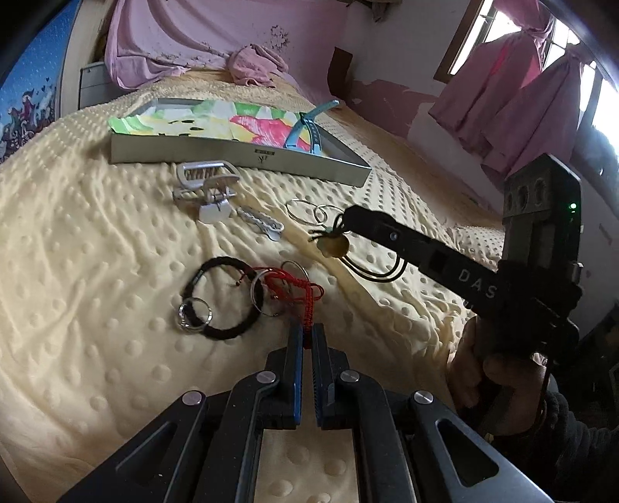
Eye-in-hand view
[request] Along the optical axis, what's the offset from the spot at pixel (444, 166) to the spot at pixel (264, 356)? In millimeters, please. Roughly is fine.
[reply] approx. -883 millimeters
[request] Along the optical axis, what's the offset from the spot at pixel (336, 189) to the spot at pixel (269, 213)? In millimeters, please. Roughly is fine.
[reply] approx. -83 millimeters
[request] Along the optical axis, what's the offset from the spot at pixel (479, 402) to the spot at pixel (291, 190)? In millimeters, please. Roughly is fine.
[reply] approx. 142 millimeters
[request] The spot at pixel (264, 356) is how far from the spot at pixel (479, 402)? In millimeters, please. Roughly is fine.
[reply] approx. 155 millimeters
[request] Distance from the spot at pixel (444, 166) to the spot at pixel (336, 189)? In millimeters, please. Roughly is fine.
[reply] approx. 1082 millimeters
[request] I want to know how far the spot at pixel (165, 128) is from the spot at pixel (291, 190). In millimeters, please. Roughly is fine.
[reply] approx. 239 millimeters
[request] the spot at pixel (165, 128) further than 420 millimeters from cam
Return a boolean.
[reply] false
